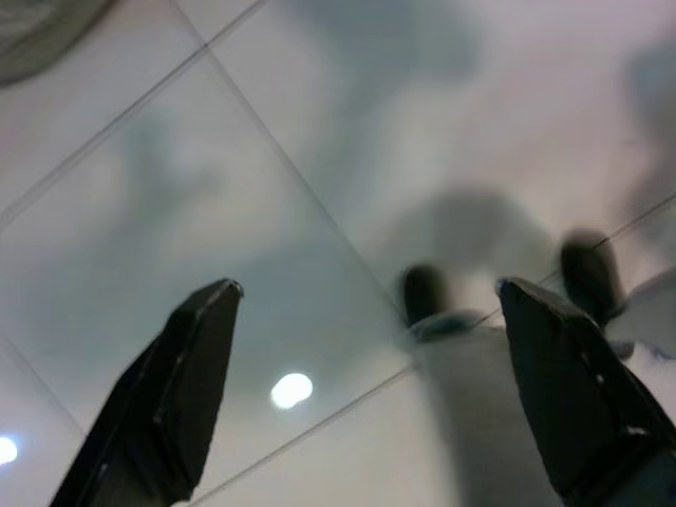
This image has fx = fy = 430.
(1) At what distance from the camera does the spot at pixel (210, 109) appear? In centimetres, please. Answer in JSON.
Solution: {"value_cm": 62.3}
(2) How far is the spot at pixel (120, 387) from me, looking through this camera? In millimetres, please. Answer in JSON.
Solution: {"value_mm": 72}
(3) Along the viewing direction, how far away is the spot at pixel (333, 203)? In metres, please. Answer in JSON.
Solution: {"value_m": 0.614}
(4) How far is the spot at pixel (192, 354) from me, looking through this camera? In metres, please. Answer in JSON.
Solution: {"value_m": 0.080}
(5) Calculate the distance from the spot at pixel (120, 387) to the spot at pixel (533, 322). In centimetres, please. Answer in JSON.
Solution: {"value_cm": 8.3}
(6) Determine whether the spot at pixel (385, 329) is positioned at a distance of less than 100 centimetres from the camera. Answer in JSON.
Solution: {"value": true}
